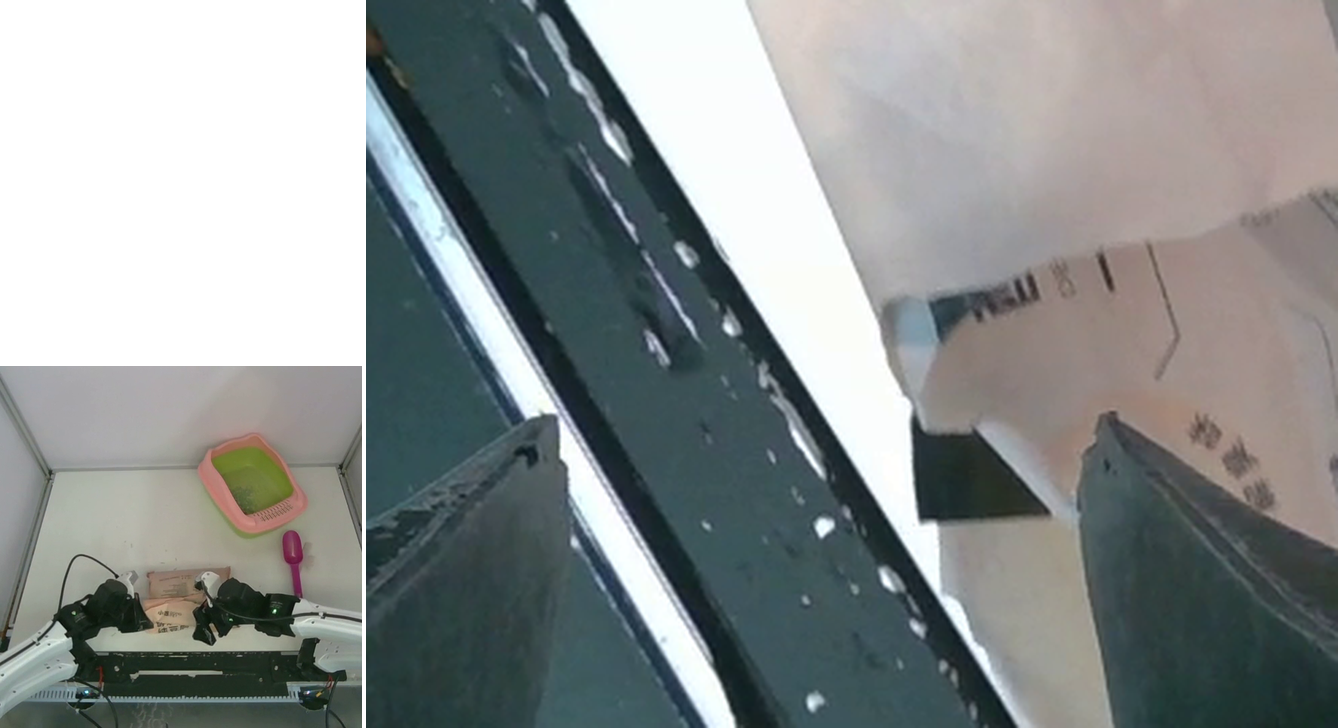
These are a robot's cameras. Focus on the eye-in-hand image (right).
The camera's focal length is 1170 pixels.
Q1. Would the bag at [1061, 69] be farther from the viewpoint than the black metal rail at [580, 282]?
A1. No.

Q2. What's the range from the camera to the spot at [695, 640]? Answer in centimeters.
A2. That's 25.9 centimeters.

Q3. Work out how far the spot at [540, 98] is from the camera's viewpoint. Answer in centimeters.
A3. Around 25.7 centimeters.

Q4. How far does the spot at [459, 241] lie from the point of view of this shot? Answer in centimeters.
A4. It's about 26.9 centimeters away.

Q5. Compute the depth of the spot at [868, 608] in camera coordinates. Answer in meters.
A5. Around 0.243 meters.

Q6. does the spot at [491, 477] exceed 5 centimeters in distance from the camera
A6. Yes.

